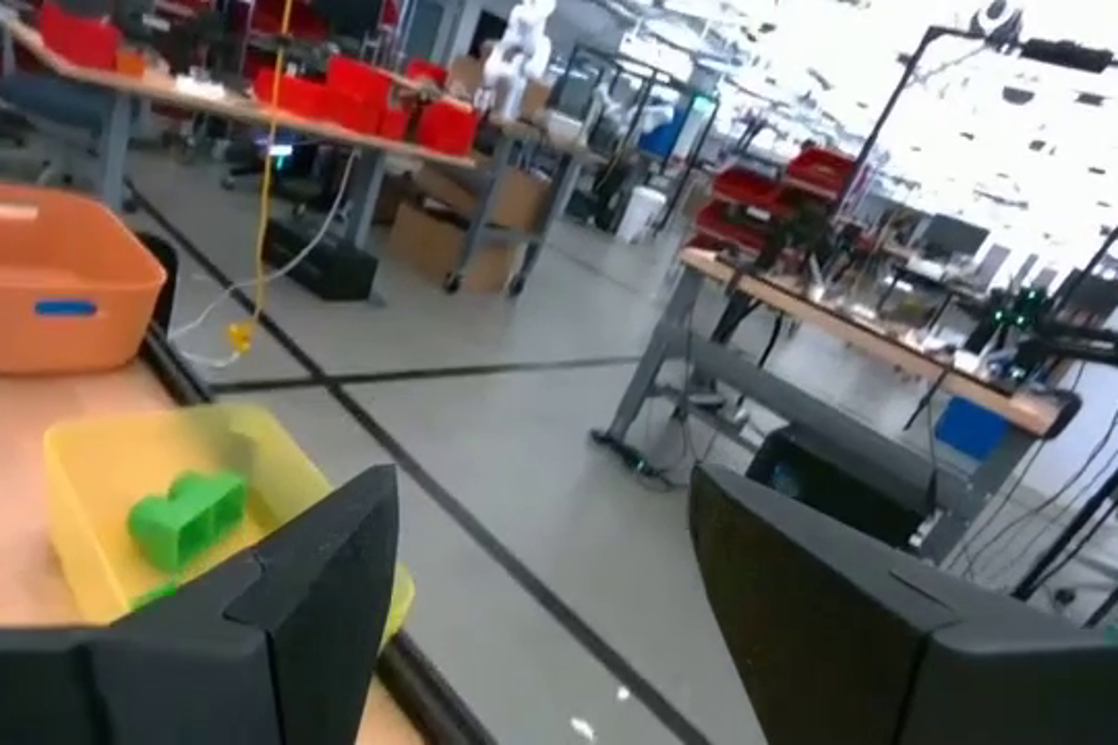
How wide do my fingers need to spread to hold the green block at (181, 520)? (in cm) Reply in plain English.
The width across the green block at (181, 520) works out to 4.0 centimetres.

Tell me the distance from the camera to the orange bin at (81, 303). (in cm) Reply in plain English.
Seen from the camera, the orange bin at (81, 303) lies at a depth of 46.5 centimetres.

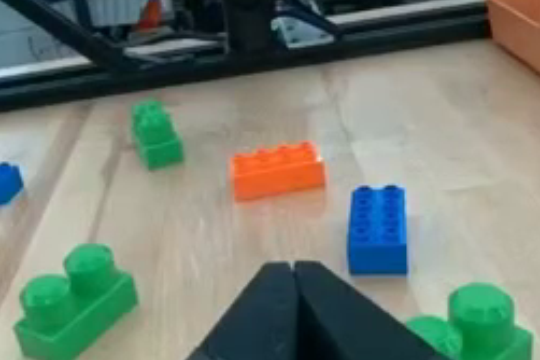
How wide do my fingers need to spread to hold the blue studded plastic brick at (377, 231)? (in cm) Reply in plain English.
The width across the blue studded plastic brick at (377, 231) works out to 3.0 centimetres.

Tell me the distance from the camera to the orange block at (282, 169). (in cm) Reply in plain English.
Seen from the camera, the orange block at (282, 169) lies at a depth of 47.5 centimetres.

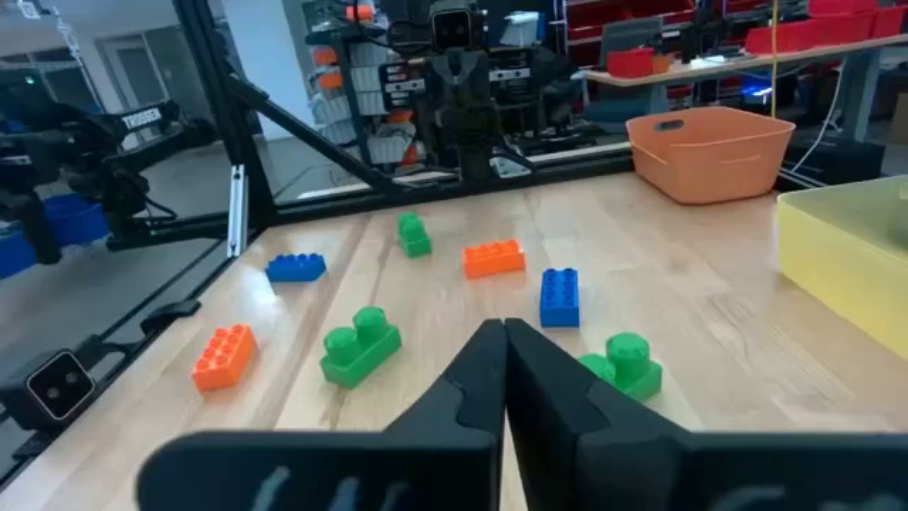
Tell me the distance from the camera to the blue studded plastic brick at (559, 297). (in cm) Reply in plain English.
Seen from the camera, the blue studded plastic brick at (559, 297) lies at a depth of 38.5 centimetres.

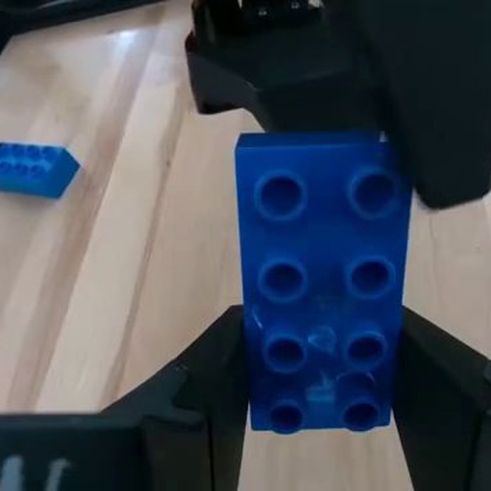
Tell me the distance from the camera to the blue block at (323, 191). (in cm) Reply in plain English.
Seen from the camera, the blue block at (323, 191) lies at a depth of 7.8 centimetres.

